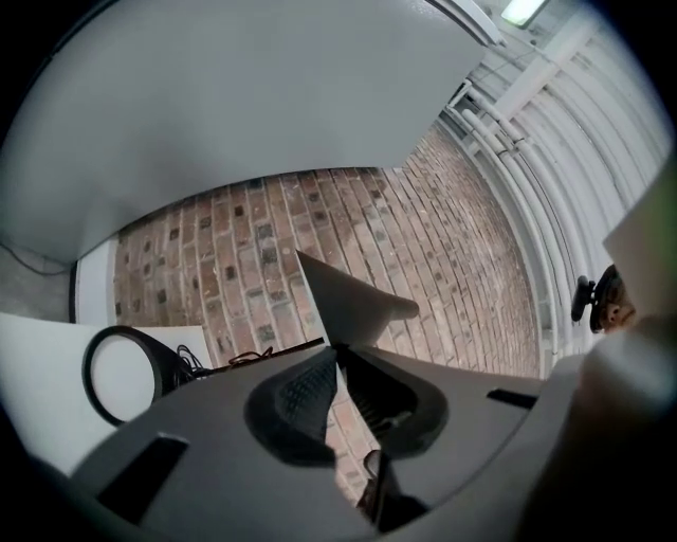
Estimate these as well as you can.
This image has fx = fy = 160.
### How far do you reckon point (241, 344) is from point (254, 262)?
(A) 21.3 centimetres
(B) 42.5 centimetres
A

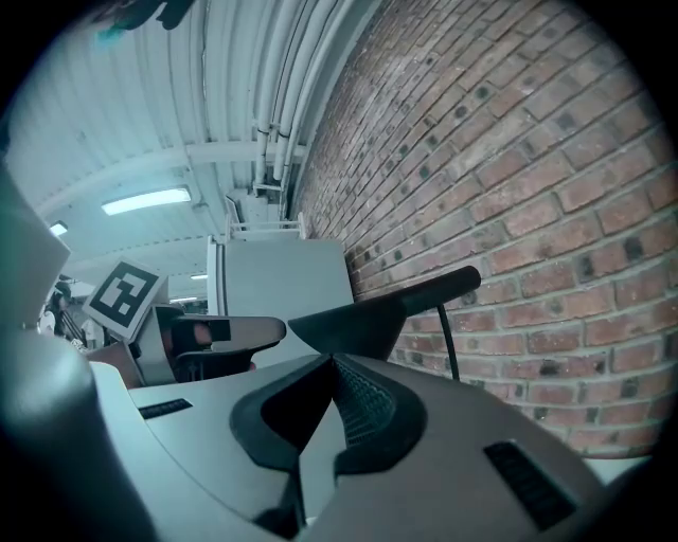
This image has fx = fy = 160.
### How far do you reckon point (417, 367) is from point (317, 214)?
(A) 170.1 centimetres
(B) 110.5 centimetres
B

